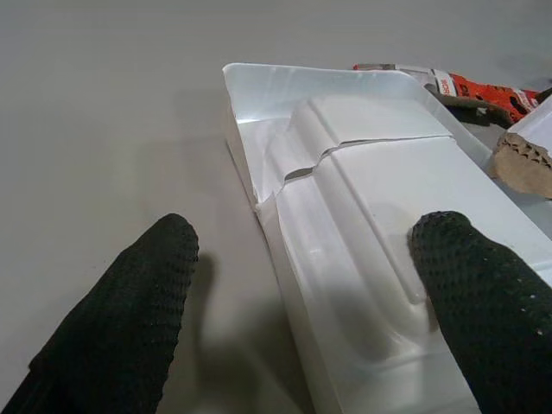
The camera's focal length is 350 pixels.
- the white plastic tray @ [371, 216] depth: 10.7 centimetres
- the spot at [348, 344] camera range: 9.4 centimetres
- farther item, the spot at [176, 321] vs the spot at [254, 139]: the spot at [254, 139]
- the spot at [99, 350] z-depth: 5.6 centimetres
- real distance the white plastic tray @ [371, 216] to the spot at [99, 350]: 8.0 centimetres
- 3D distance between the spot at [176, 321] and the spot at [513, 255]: 7.4 centimetres
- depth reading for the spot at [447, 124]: 15.8 centimetres
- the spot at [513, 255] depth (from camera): 7.2 centimetres
